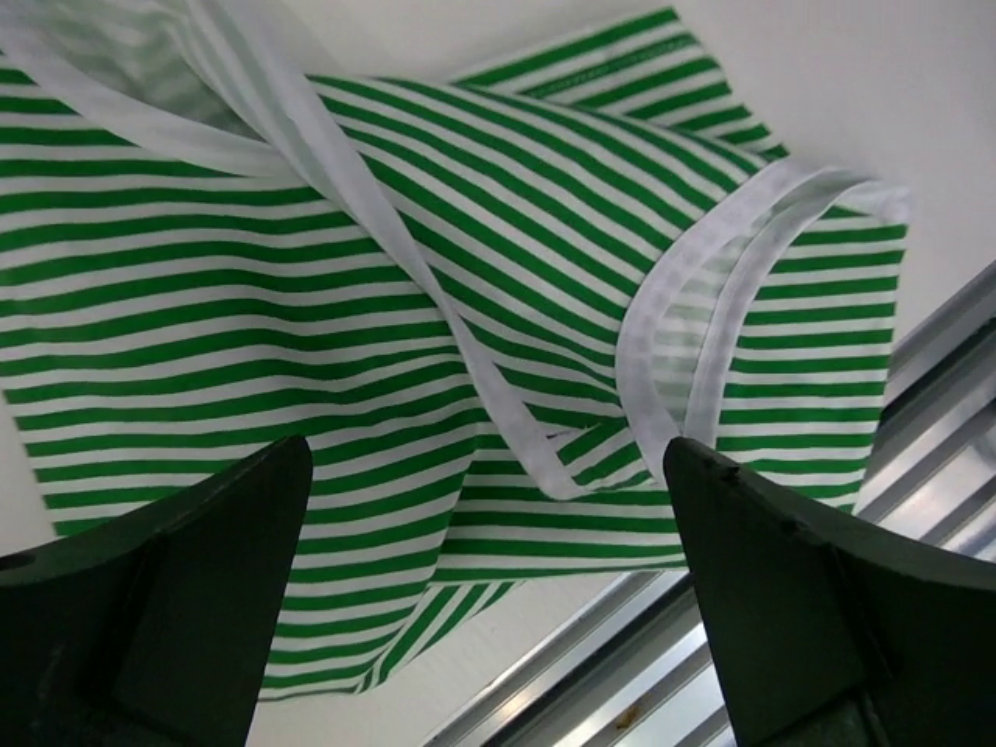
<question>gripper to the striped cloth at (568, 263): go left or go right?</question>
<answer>Right.</answer>
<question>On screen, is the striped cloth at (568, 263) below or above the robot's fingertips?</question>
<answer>Above.</answer>
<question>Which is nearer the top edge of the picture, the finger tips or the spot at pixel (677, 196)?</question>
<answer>The spot at pixel (677, 196).</answer>
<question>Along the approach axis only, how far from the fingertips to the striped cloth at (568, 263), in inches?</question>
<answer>~3.0 inches.</answer>
